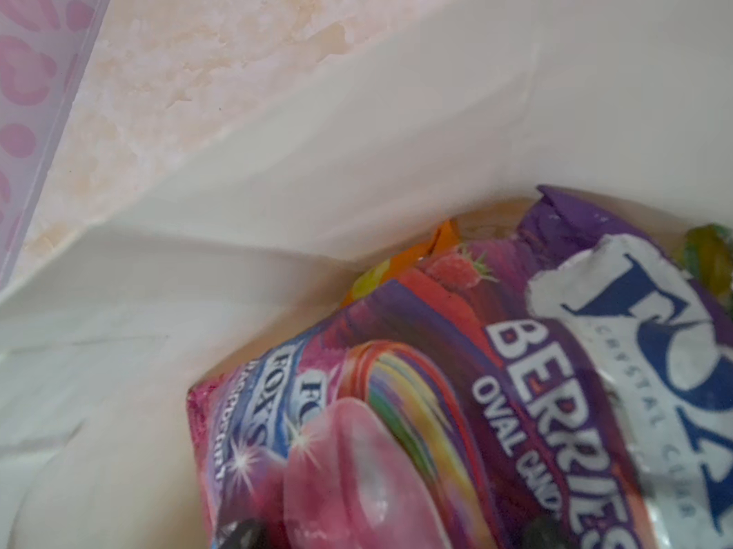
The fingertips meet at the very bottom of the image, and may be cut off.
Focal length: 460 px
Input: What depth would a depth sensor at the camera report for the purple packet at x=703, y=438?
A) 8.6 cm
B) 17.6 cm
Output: A
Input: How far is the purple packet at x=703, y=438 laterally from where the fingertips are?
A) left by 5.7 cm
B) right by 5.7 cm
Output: B
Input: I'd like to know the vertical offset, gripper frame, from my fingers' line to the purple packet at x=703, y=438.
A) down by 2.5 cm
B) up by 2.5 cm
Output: B
